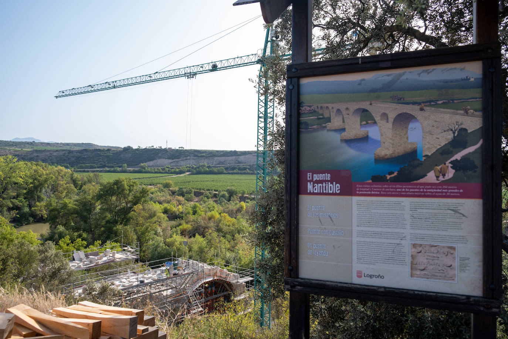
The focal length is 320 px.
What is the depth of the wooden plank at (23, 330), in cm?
259.8
